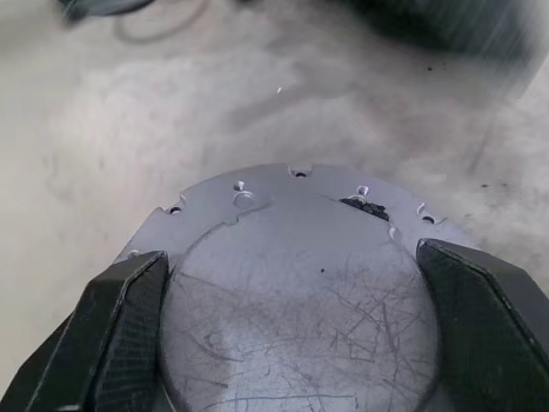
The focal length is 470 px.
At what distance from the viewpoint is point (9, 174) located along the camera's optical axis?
6.70 inches

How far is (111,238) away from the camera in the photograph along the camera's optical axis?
14.6 centimetres

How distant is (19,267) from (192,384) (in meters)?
0.088

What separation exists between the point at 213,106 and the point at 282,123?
1.16 inches

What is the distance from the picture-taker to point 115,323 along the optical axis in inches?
2.72

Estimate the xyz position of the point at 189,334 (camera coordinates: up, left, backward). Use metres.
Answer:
(-0.026, 0.017, -0.092)

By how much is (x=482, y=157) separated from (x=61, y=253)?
0.136 metres

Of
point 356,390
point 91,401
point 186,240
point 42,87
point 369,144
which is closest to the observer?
point 91,401

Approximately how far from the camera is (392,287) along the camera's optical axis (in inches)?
3.85

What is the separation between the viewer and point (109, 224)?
0.150 meters

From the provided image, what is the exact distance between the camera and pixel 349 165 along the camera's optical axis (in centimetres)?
15.5

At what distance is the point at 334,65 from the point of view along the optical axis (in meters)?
0.185

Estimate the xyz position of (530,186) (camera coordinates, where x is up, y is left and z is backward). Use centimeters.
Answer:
(0.6, -7.5, -14.0)

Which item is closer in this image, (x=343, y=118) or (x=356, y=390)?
(x=356, y=390)

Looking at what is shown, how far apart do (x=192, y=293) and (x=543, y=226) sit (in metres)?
0.099

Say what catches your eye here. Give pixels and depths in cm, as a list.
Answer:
- scratched silver lid [294, 326]: 9.3 cm

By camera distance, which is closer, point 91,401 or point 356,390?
point 91,401

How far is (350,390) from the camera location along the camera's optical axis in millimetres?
85
